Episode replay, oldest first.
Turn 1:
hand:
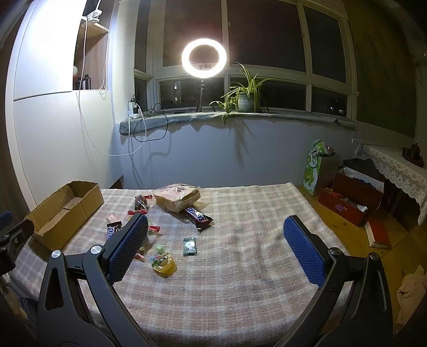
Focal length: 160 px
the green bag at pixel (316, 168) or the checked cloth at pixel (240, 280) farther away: the green bag
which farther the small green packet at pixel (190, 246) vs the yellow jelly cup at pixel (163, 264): the small green packet
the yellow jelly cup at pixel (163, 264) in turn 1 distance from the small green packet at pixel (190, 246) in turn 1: 0.07 m
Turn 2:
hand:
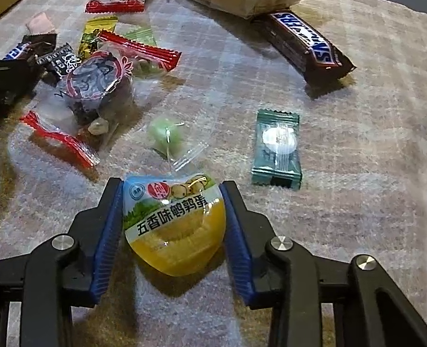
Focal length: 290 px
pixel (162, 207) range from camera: 0.10 m
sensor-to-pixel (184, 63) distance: 0.18 m
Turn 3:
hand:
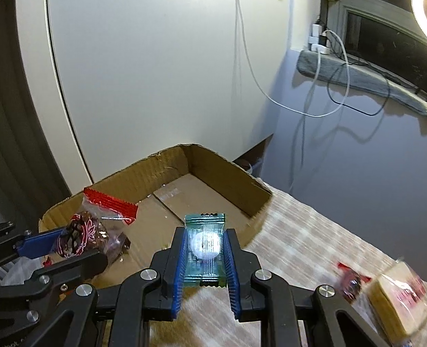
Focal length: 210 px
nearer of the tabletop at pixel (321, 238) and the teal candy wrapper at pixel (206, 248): the teal candy wrapper
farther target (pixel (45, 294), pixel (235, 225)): pixel (235, 225)
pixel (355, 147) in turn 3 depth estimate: 0.55 m
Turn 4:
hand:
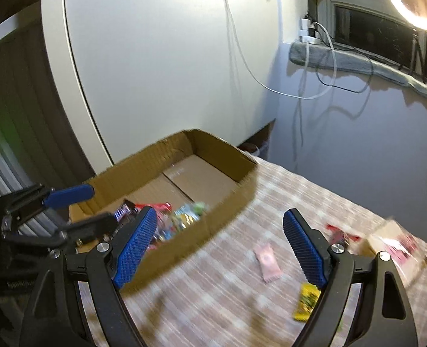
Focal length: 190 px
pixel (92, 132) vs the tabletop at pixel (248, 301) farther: pixel (92, 132)
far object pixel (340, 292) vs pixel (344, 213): pixel (344, 213)
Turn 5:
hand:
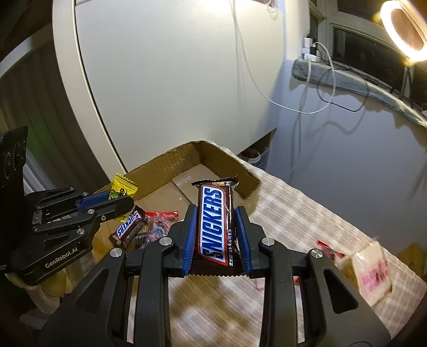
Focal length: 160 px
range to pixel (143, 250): 0.07 m
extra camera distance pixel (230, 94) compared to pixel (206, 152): 0.08 m
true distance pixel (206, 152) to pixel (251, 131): 0.30 m
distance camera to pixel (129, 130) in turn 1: 0.80 m
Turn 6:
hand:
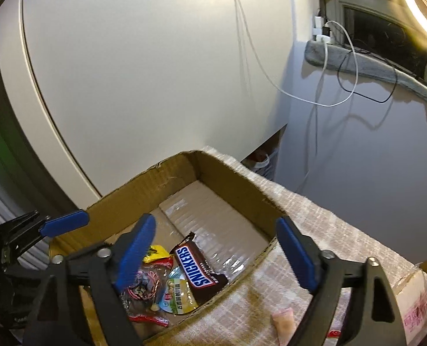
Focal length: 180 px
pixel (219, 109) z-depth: 0.35 m
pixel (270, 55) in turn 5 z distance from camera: 0.43 m
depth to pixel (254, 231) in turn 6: 0.21 m
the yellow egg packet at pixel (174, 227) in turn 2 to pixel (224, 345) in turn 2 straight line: 0.06 m
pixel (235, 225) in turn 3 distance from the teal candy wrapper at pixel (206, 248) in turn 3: 0.17 m
